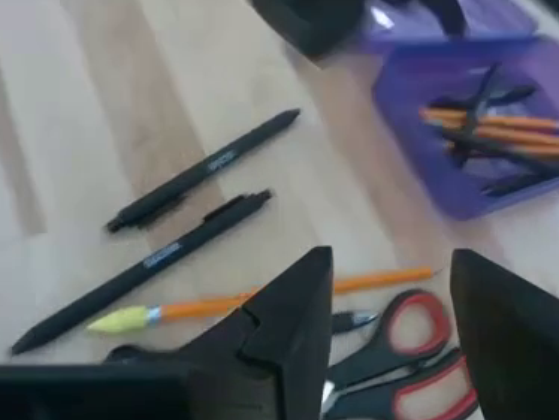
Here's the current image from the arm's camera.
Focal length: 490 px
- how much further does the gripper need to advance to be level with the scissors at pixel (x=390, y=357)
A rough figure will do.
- 11 centimeters
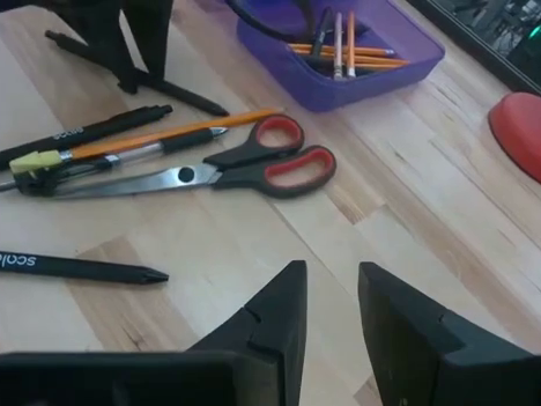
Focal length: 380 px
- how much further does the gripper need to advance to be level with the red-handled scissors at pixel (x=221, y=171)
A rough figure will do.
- 16 centimeters
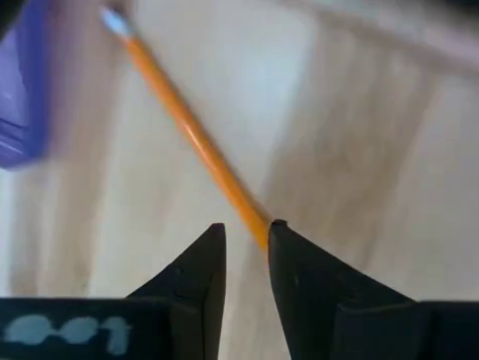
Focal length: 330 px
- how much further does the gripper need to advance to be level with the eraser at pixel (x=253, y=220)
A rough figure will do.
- 4 centimeters
